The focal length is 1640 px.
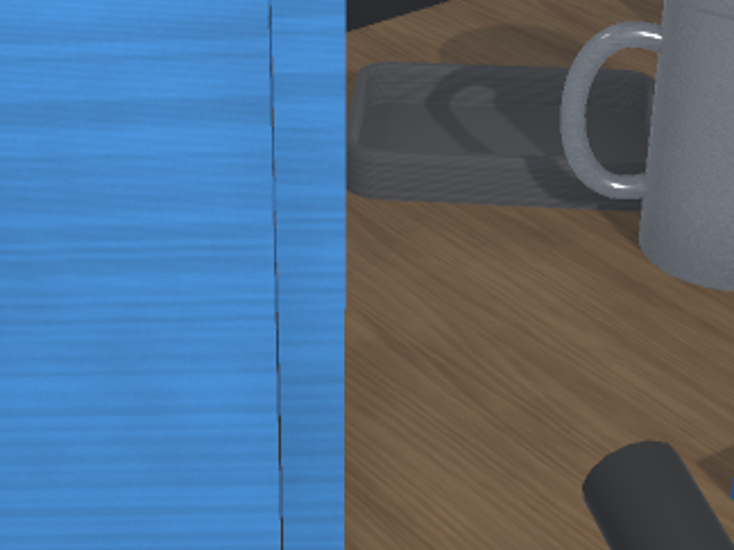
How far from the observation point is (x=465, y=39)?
34.77 inches

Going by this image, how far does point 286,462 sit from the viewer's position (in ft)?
1.199

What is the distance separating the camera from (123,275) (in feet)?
1.070

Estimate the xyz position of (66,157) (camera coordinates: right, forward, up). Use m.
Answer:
(-0.057, 0.311, 0.023)

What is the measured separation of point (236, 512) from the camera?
14.15 inches

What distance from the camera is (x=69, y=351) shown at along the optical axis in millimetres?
335

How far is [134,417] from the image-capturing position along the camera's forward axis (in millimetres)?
345

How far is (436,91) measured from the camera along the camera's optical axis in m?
0.804

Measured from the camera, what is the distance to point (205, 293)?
1.080 ft

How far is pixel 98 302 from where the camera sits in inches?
12.95

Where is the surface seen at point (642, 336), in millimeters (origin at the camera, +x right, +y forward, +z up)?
(105, 642, -23)
